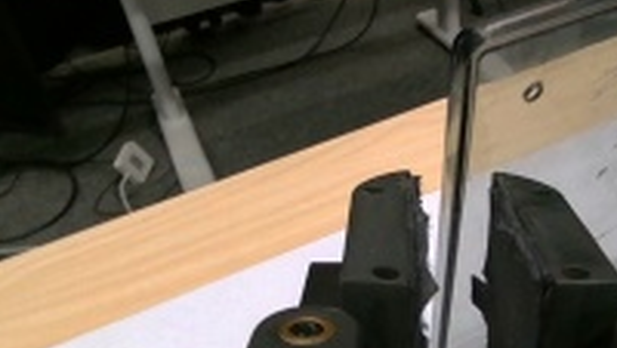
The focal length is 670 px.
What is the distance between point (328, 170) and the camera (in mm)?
378

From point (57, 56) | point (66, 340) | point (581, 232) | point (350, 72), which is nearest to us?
point (581, 232)

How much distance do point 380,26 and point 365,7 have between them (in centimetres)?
11.7

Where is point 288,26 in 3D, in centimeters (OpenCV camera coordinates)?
(-5.0, -42.8, 200.8)

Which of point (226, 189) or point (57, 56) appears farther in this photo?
point (57, 56)

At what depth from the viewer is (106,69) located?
196.3 cm

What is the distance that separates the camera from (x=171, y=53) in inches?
77.91

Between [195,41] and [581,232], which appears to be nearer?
[581,232]

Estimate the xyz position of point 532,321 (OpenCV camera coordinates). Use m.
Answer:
(0.027, 0.018, 0.078)

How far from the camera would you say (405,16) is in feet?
6.404

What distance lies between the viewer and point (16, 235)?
1.425 m

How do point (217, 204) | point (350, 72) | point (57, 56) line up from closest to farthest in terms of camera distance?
point (217, 204), point (350, 72), point (57, 56)

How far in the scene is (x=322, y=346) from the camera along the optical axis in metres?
0.069

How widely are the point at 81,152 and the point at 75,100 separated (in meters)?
0.259

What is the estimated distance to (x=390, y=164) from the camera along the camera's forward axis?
373 millimetres

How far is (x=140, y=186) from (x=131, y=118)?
0.971 ft

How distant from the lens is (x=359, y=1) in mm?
2051

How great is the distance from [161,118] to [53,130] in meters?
0.255

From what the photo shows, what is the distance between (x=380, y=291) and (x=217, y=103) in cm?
167.0

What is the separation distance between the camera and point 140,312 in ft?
1.038

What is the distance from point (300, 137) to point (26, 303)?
4.011ft

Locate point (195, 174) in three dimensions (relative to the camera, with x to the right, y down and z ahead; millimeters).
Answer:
(-231, 2, 1458)

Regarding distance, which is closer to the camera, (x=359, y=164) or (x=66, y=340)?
(x=66, y=340)
